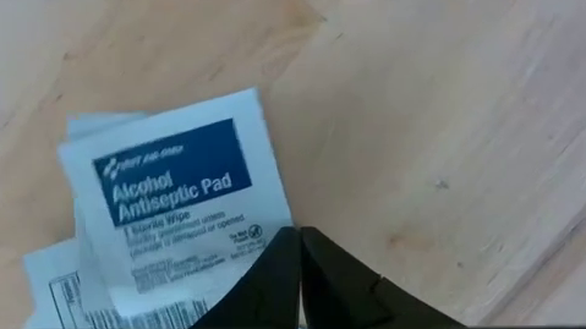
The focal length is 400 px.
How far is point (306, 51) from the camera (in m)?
0.105
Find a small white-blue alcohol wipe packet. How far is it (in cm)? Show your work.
Location: (171, 173)
Edge pixels: (86, 230), (278, 175)
Size in the image = √((278 − 86)² + (230 − 175)²) = 200 px
Real size ≈ 5.4 cm
Distance = focal length × real size ÷ size in the image = 400 × 5.4 ÷ 200 = 10.8 cm
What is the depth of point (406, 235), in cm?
11.0
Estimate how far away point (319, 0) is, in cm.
10.4
